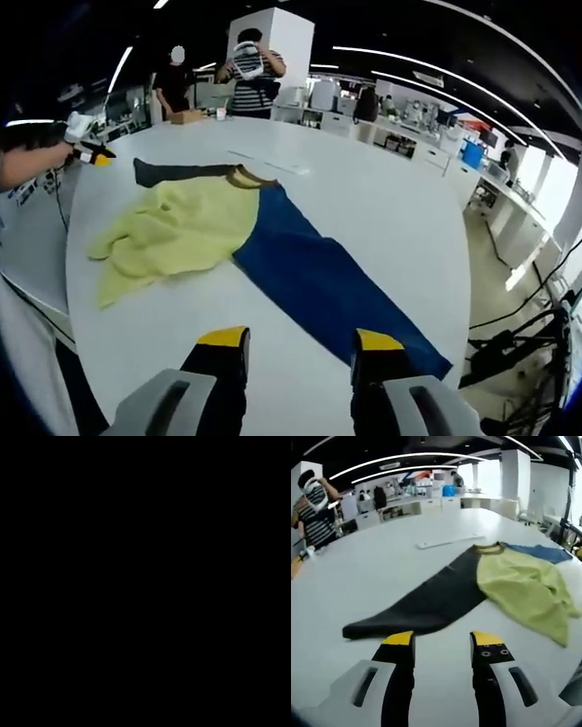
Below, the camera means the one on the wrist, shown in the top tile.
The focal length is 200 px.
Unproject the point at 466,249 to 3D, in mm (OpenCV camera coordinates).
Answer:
(389, 58, 316)

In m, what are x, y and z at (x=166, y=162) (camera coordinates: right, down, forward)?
(-0.411, -0.194, 0.553)

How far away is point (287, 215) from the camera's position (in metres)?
0.341

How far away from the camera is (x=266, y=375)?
0.142 meters

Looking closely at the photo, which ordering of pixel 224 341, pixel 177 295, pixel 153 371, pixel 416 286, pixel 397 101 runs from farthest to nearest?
pixel 397 101 → pixel 416 286 → pixel 177 295 → pixel 153 371 → pixel 224 341

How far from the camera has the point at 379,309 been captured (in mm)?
205

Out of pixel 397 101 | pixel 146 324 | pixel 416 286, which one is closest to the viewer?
pixel 146 324

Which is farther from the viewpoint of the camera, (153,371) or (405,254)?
(405,254)

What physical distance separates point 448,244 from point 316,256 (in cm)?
30.0

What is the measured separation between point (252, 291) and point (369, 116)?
2.356m

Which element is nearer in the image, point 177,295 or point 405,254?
point 177,295

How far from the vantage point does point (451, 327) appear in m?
0.175

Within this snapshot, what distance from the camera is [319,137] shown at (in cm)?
87.2

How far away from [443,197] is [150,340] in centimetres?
76.7

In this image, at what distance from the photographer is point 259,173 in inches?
19.12

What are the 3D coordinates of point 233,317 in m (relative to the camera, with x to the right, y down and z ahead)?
(-0.061, 0.105, 0.189)

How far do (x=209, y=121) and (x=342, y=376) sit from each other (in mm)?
1467

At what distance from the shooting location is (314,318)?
0.640 feet

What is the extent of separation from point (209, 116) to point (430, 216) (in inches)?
61.17

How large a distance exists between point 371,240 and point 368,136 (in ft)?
9.260

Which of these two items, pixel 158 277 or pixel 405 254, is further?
pixel 405 254

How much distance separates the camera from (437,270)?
0.261 metres

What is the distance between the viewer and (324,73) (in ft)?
16.011
